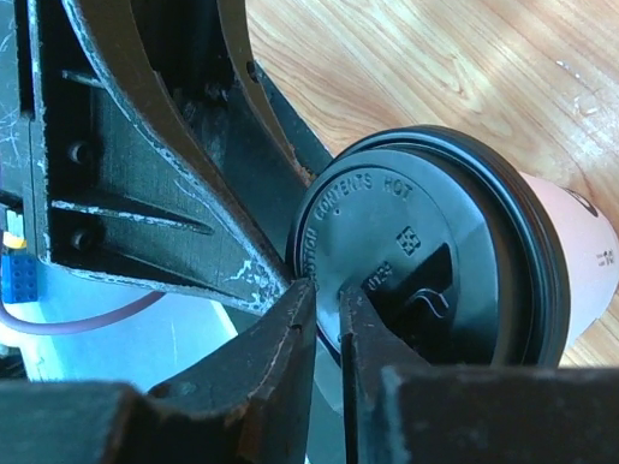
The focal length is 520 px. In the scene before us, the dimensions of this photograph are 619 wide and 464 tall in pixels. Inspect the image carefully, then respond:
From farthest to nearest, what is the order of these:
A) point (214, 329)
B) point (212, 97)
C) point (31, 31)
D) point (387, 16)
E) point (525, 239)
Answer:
point (214, 329), point (387, 16), point (212, 97), point (31, 31), point (525, 239)

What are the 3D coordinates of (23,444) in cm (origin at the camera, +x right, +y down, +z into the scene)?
(-1.8, 1.3, 3.3)

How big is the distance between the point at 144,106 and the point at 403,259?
0.268 feet

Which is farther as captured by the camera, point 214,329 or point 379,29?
point 214,329

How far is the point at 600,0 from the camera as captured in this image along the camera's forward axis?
0.200 meters

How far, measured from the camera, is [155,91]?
0.490 ft

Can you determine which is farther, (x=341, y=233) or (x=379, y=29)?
(x=379, y=29)

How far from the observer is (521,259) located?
0.119 metres

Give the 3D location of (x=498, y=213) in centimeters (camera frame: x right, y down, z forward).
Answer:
(4.5, -0.4, 11.9)

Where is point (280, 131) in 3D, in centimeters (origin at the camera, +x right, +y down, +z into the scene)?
(-1.1, -3.9, 20.2)

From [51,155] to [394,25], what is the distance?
0.637 feet

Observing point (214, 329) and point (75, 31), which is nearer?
point (75, 31)

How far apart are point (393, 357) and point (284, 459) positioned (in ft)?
0.105

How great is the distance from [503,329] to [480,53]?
169mm

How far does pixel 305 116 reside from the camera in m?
0.330

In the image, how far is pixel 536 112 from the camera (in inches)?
8.72

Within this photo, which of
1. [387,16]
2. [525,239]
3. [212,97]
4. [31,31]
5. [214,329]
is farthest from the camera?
[214,329]

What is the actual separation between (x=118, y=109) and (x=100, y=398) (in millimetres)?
134

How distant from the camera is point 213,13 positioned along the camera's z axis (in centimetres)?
18.8

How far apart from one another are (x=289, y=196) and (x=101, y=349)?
1.515 feet

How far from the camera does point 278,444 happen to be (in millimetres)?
93

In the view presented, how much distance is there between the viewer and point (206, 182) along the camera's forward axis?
0.152m

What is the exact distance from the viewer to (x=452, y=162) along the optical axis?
0.424ft
